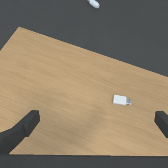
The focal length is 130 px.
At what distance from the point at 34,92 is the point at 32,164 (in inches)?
10.45

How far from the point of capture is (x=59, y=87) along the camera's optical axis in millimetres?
305

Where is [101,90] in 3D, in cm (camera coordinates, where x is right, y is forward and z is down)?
(4.0, 29.4, 1.4)

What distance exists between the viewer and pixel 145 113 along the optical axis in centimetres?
26.8

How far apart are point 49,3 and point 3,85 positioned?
0.880ft

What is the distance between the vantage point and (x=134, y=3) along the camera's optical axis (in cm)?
38.3

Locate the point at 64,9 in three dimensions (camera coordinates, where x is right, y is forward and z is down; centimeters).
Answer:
(-5.4, 39.2, -21.5)

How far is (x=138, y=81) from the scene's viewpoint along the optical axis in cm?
29.4

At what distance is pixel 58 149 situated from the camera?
26.0 centimetres

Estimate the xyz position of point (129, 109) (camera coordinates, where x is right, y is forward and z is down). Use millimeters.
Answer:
(96, 274, 53)

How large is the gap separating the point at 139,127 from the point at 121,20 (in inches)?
11.04

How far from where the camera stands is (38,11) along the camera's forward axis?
396 millimetres

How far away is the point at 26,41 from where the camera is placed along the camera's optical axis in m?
0.36

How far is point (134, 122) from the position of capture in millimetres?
264

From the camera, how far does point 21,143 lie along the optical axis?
10.61 inches
